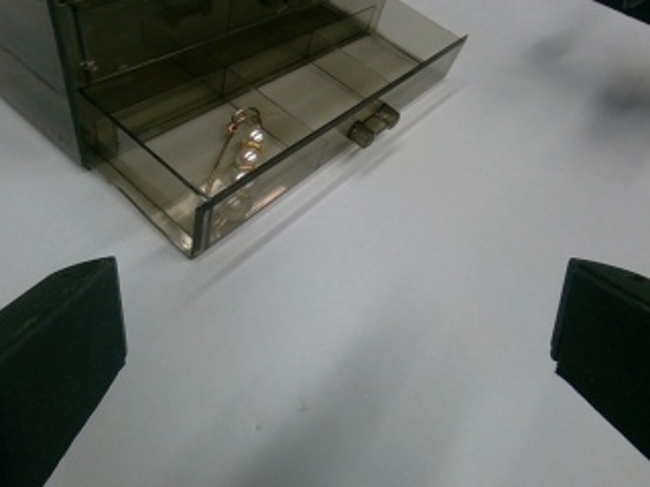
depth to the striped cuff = striped cuff not visible
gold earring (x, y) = (252,136)
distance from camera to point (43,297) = 6.6 cm
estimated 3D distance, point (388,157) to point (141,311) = 15.0 cm
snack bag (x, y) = not visible
